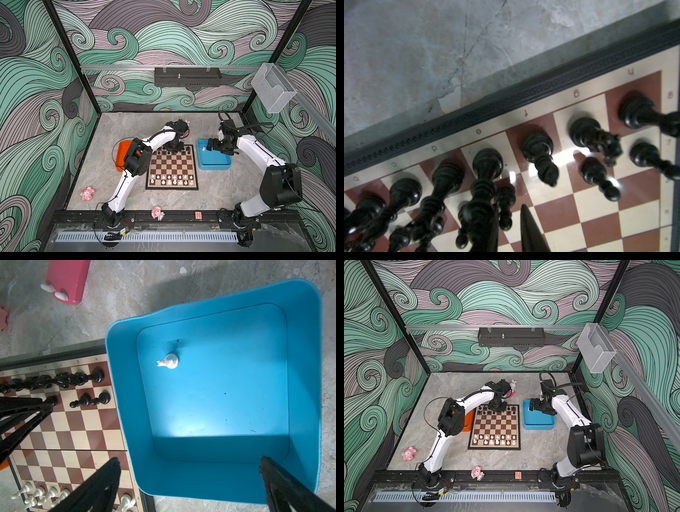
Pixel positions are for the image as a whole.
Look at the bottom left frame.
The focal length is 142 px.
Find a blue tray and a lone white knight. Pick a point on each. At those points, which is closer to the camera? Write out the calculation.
Blue tray: at (305, 369), depth ~ 12.7 cm
Lone white knight: at (168, 361), depth ~ 16.2 cm
Depths: 12.7 < 16.2
Closer: blue tray
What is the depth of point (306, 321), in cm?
12.0
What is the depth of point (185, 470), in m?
0.20
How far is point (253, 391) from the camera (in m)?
0.17
